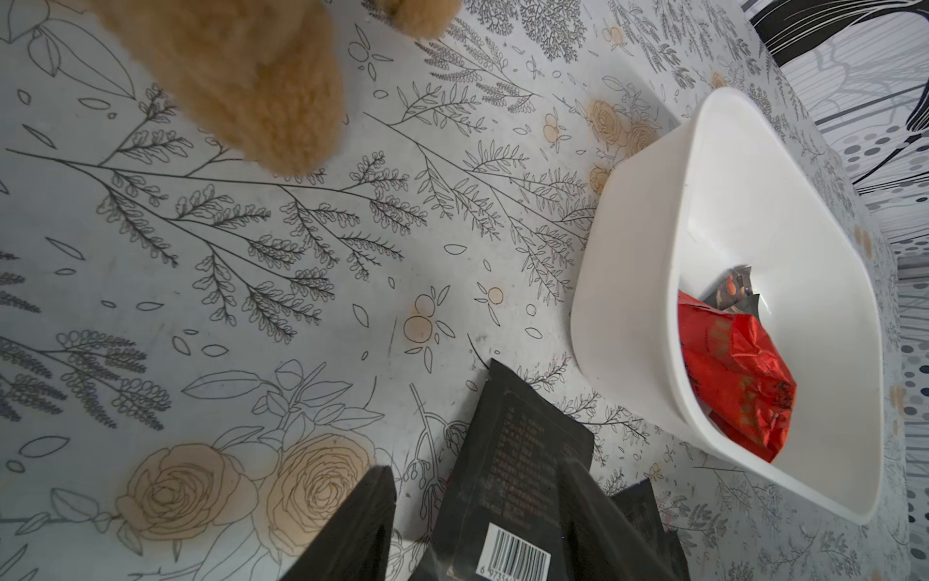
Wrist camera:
(1) If the gripper slid straight sideways into the brown plush toy at (240, 57), which side of the brown plush toy at (240, 57), as the camera sees it, would take the hit, left or right?
Solution: right
(2) One statement says the brown plush toy at (240, 57) is right of the image centre; another says it is left. Which should be rejected, the second or the first?
Solution: the first
(3) Pulling the red tea bag at (743, 382) to centre it in the picture: is the trailing edge its right or left side?
Solution: right
